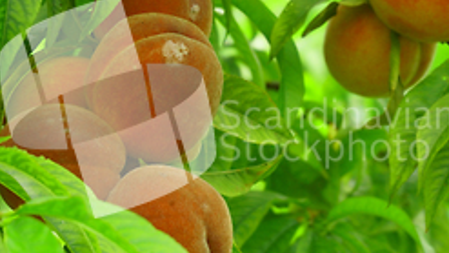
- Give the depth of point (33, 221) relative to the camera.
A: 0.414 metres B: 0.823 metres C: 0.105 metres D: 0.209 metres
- A
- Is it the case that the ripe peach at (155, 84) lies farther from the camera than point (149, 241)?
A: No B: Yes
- B
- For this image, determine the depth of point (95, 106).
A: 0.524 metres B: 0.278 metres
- A
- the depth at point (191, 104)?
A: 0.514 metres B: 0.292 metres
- A
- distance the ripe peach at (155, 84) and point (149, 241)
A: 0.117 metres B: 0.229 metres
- A
